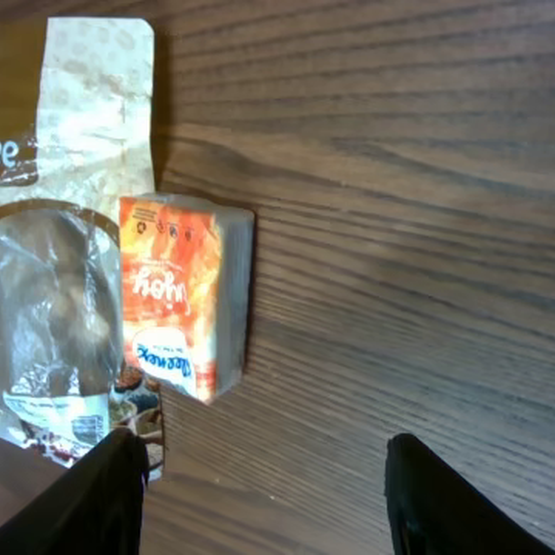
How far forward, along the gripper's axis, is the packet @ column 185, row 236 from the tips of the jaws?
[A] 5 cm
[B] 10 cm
[B]
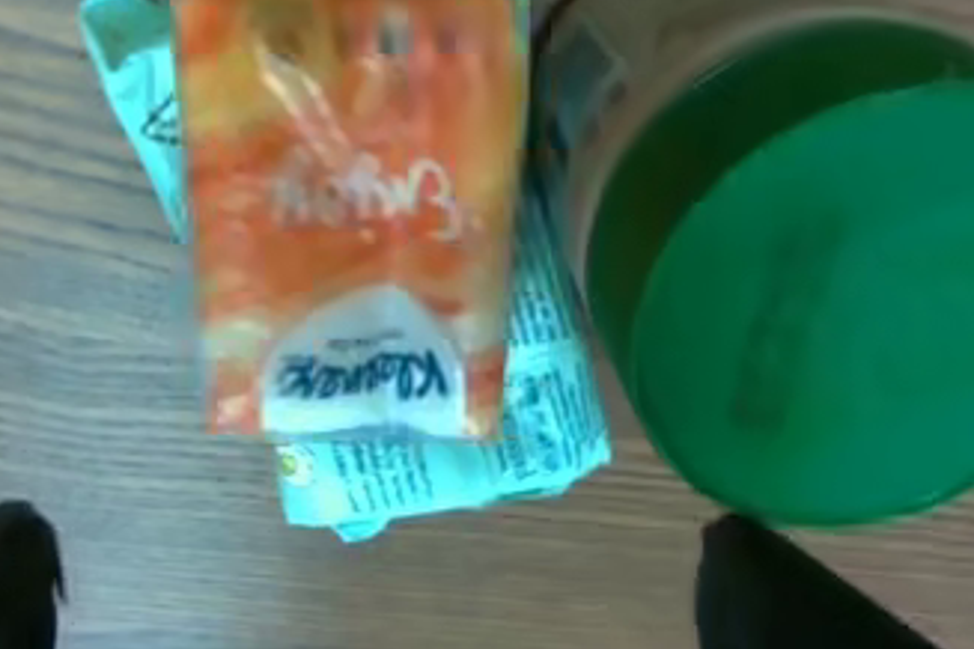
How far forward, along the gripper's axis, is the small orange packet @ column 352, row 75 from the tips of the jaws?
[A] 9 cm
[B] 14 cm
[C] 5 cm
[C]
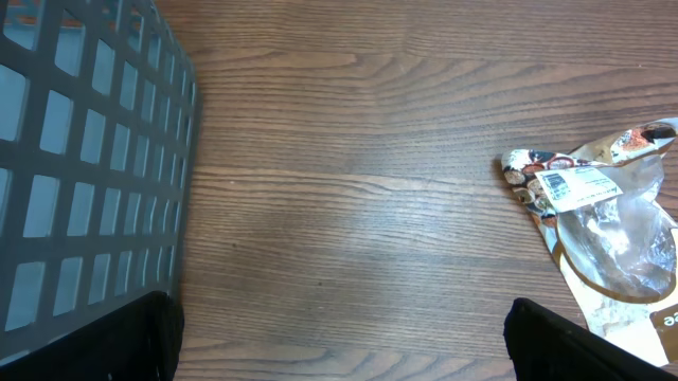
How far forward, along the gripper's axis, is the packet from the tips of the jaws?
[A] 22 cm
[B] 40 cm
[A]
